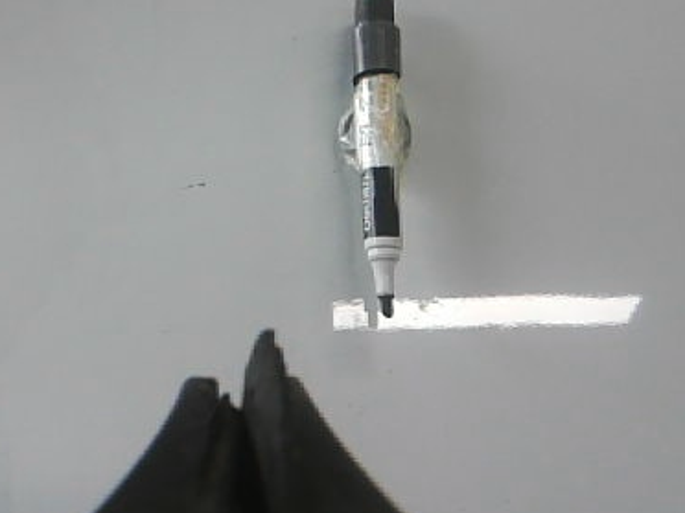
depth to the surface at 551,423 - 36.5 cm.
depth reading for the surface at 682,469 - 36.5 cm.
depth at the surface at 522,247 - 37.5 cm.
